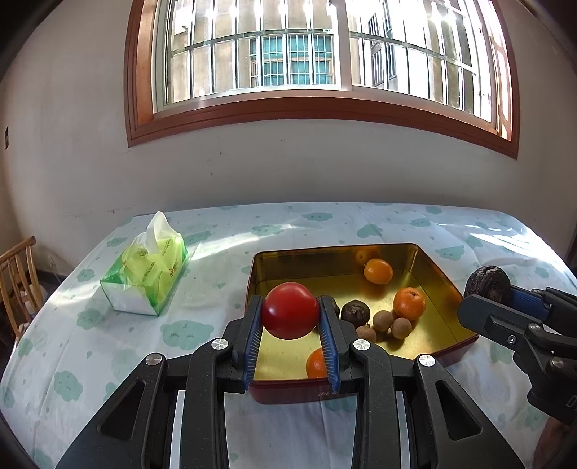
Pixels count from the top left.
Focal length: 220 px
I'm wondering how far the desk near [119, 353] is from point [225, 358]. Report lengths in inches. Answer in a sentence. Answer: A string stretched from point [225, 358] to the desk near [119, 353] would measure 9 inches.
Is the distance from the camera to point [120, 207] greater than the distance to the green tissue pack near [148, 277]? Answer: yes
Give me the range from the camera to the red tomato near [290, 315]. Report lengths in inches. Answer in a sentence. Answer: The camera sees the red tomato near [290, 315] at a depth of 4 inches.
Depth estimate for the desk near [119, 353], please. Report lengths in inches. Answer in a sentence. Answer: The z-distance from the camera to the desk near [119, 353] is 7 inches.
